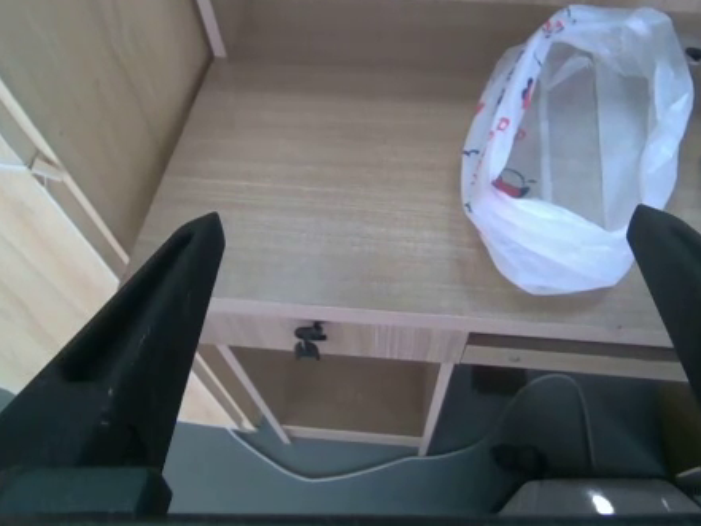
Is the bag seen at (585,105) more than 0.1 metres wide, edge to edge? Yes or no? yes
